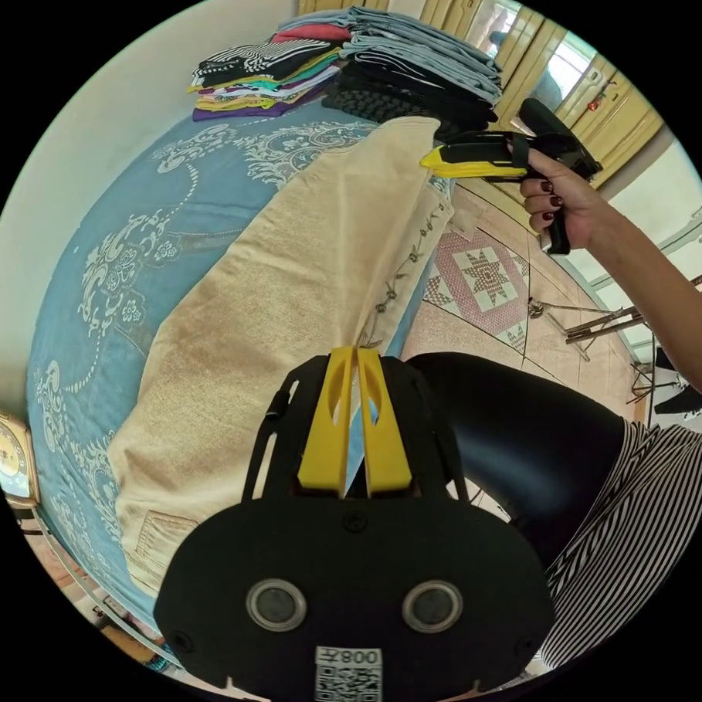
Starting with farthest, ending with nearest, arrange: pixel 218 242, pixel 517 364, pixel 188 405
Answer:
pixel 517 364, pixel 218 242, pixel 188 405

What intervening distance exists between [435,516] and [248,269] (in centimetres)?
34.6

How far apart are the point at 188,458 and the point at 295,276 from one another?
31.3 centimetres

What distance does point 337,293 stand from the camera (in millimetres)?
308

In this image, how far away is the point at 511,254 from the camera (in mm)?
1261

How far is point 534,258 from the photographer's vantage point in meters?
1.31

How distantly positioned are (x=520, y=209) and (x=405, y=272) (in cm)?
189.2

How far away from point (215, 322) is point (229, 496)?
0.847 feet

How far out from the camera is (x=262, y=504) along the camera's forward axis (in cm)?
4.9

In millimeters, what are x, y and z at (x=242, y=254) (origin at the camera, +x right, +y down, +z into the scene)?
(-169, -150, 294)

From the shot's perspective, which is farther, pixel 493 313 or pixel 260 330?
pixel 493 313

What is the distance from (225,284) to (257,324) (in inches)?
3.37

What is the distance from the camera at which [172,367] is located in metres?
0.27

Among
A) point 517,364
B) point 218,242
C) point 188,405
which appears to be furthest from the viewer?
point 517,364

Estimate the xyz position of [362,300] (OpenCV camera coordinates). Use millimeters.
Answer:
(17, -74, 308)

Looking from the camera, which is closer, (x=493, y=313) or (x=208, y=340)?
(x=208, y=340)

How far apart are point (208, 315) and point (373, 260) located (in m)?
0.27

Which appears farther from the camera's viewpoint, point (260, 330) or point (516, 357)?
point (516, 357)

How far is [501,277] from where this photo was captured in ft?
3.95

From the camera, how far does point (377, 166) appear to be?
383 millimetres

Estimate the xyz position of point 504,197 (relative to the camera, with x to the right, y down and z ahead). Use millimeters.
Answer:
(1214, -1243, 1206)

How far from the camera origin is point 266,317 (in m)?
0.29

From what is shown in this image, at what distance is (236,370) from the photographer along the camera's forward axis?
0.922 feet
